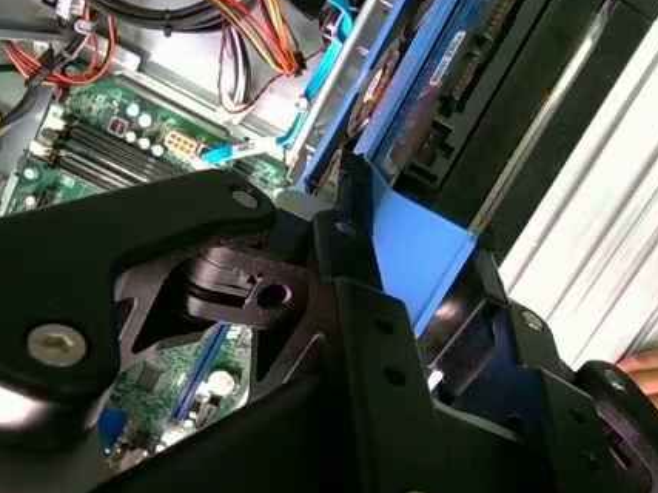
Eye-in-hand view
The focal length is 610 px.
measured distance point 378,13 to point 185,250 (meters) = 0.20
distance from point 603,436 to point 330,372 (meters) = 0.04
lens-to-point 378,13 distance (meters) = 0.26
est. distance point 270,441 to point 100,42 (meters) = 0.38
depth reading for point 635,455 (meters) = 0.10
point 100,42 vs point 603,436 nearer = point 603,436
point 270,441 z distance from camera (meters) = 0.07
